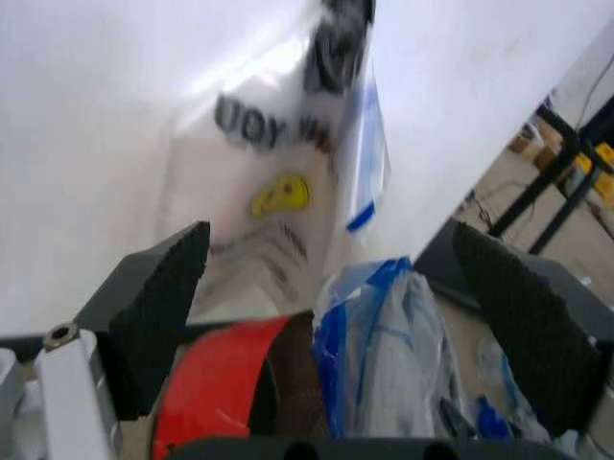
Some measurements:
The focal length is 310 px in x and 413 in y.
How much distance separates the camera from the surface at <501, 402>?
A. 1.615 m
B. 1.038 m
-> B
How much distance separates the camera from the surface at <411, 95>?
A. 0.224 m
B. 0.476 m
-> B
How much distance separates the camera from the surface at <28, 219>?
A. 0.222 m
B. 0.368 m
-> B
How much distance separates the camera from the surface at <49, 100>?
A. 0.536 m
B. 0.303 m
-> B
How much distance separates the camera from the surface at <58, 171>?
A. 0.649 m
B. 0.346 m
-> B
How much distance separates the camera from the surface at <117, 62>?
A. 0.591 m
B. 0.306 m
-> B
